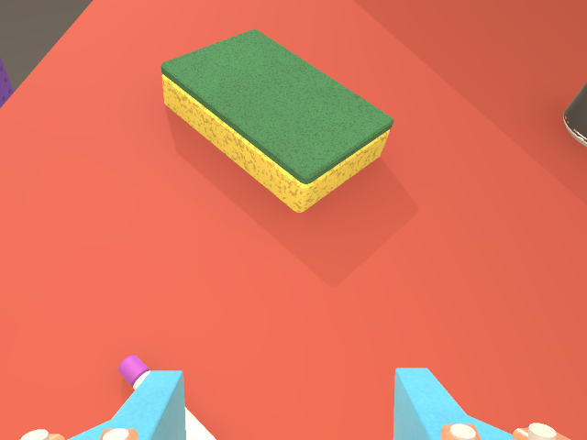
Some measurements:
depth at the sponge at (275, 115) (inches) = 9.3
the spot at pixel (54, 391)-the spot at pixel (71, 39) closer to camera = spot at pixel (54, 391)
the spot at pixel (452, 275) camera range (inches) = 8.7
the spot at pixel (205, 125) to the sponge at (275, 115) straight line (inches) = 1.6
